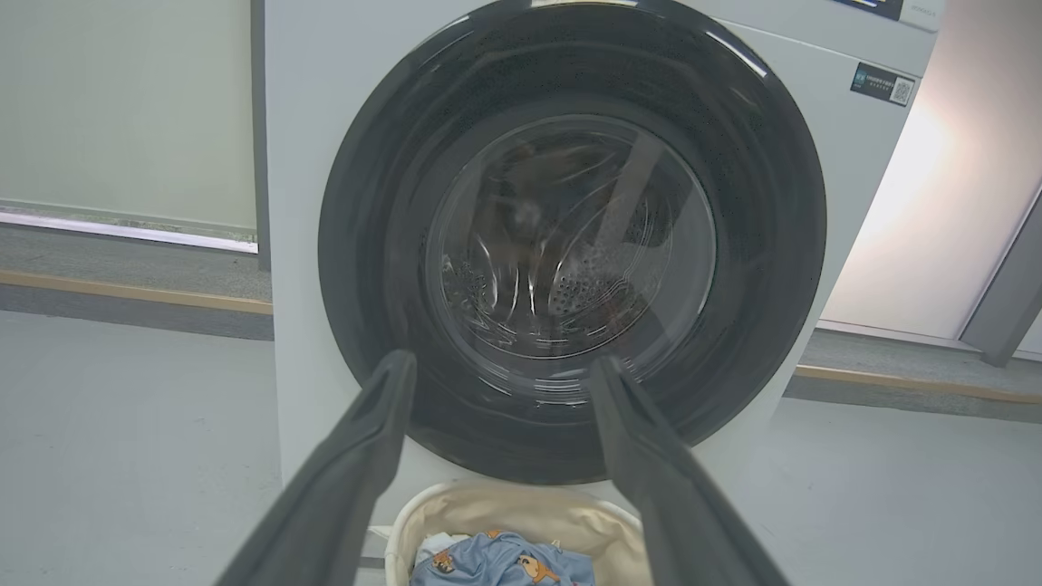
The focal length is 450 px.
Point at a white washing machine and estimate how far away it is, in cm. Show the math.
Location: (575, 173)
Opposite edges: (273, 262), (843, 262)
Size in pixels = 843 - 273 = 570 px
True size: about 59.7 cm
Depth = focal length * true size / size in pixels = 450 * 59.7 / 570 = 47.1 cm
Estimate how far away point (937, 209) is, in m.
1.467
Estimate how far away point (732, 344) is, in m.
0.481
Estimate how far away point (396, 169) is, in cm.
39.2
